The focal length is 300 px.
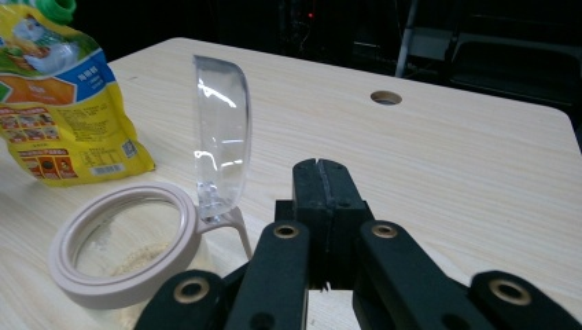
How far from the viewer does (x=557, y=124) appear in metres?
0.413

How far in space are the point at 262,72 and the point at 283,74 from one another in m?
0.042

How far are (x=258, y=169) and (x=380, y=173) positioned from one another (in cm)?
14.1

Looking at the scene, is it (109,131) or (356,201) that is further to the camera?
(109,131)

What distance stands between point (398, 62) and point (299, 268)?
1.777 metres

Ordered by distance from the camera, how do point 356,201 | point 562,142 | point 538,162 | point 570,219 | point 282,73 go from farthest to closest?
point 282,73 → point 562,142 → point 538,162 → point 570,219 → point 356,201

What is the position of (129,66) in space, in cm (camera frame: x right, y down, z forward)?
(-32.5, -19.8, 59.9)

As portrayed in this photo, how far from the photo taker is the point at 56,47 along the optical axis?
0.247 meters

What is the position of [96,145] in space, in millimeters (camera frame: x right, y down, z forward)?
(-199, -20, 305)

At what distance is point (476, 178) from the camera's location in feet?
1.097

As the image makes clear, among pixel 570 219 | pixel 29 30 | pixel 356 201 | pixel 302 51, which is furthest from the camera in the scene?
pixel 302 51

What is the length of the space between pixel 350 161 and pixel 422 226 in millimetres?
112

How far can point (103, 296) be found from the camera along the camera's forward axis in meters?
0.145

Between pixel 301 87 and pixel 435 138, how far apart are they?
23.4cm

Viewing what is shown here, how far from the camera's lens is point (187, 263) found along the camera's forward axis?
0.552 ft

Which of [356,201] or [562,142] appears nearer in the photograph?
[356,201]

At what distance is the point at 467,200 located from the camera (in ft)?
1.016

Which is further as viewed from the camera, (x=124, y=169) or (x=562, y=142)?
(x=562, y=142)

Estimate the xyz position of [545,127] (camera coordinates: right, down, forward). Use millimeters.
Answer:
(353, -52, 410)

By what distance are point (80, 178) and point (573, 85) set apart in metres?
1.335

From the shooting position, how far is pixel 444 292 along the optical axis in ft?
0.172

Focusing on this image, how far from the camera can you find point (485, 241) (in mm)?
270

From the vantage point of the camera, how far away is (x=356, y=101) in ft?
1.553
